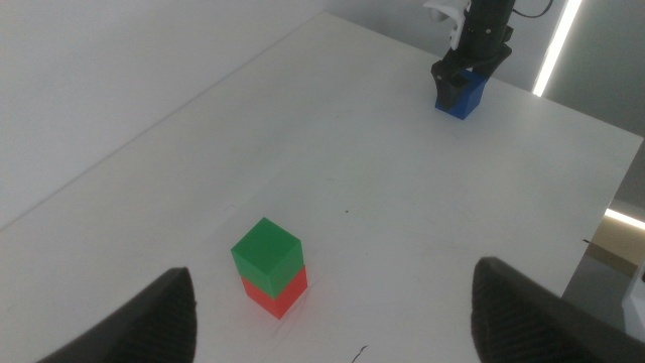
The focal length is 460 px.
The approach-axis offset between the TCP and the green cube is 0.284 m.
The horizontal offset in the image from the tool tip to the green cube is 0.056 m to the left.
